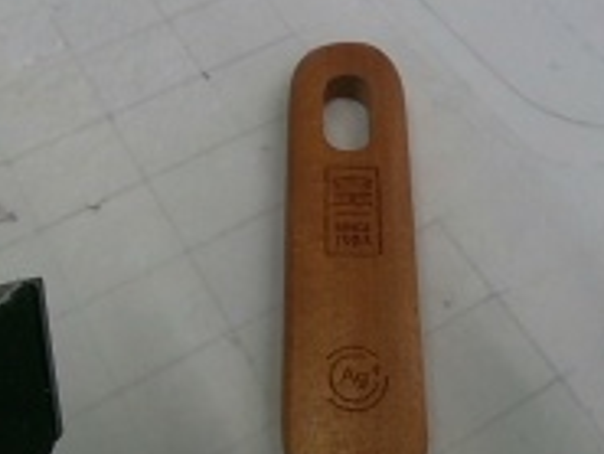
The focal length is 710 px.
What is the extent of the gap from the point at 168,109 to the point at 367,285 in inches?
2.52

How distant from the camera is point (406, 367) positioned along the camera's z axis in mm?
123

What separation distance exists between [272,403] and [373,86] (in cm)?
7.1

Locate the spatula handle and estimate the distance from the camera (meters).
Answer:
[354, 364], 0.123 meters

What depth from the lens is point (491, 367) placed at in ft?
0.430

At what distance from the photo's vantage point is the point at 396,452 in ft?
0.380

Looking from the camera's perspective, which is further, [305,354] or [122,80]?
[122,80]

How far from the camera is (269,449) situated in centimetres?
12.3

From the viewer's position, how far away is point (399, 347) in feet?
0.410

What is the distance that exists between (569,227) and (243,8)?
0.300ft

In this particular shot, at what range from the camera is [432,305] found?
138 mm

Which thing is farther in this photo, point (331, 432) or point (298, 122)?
point (298, 122)

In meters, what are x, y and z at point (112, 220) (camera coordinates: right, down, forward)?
(-0.039, -0.001, 0.147)

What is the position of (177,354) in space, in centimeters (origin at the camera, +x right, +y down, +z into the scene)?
(-2.3, 2.4, 13.2)

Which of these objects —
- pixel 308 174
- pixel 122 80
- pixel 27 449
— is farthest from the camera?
pixel 122 80

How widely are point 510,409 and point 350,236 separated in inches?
1.70

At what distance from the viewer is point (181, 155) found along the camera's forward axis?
15.5cm

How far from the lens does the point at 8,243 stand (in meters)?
0.144
